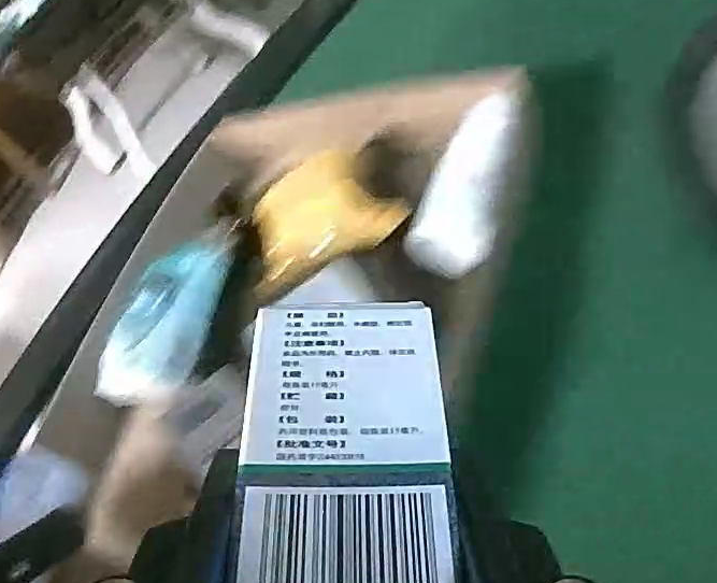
distance from camera to the carton located at (342, 460): 108 mm
dist the carton located at (342, 460) to the point at (17, 69): 1544 mm
lens-to-point at (659, 486) distance: 176 mm
distance camera to the point at (495, 424): 216 mm
the point at (564, 394) → the point at (659, 486) length: 46 mm
